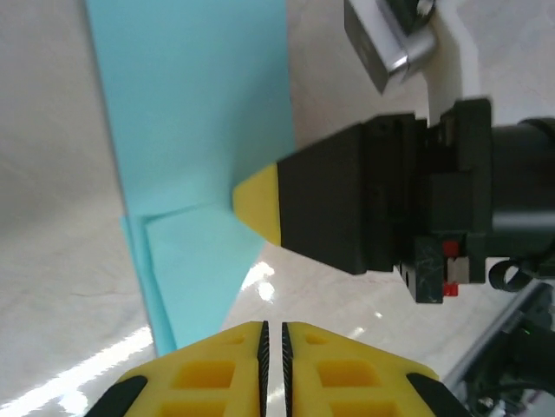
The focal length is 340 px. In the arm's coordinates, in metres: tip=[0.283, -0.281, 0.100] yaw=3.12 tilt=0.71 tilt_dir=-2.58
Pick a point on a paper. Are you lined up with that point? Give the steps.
Paper: pixel (195, 78)
Spot straight below the gripper: (170, 272)
Error right in the image ≈ 0.013 m
Error up in the image ≈ 0.090 m
Image right, in the arm's axes = (cos(yaw), sin(yaw)) = (cos(3.12), sin(3.12)) = (-1.000, 0.022)
Image up, in the arm's axes = (-sin(yaw), cos(yaw)) = (-0.022, -1.000)
Move = error right * image right + error up * image up = 0.013 * (-1.000, 0.022) + 0.090 * (-0.022, -1.000) = (-0.015, -0.090) m
New position = tip + move = (0.283, -0.281) + (-0.015, -0.090) = (0.268, -0.371) m
Length of the move = sqrt((-0.015)^2 + (-0.090)^2) = 0.091 m
Lined up (within 0.02 m)? 0.091 >= 0.02, so no
